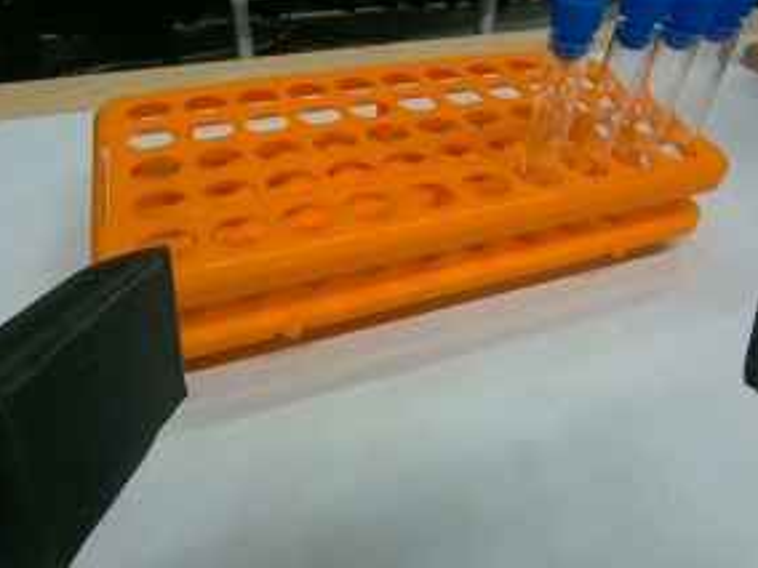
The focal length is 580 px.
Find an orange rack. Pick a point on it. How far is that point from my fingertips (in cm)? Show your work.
Where the fingertips would meet: pixel (457, 287), depth ~ 11.4 cm
Orange rack: pixel (334, 201), depth ~ 20.3 cm
Ahead = object depth - fingertip depth = 20.3 - 11.4 = 8.9 cm
Right of the fingertips ~ -3.5 cm
Down from the fingertips ~ -2.4 cm
Total distance = sqrt(ahead**2 + right**2 + down**2) = sqrt(8.9**2 + (-3.5)**2 + (-2.4)**2) = 9.9 cm
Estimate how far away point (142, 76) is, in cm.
41.5
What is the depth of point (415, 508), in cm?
17.2
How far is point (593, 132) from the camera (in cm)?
22.1
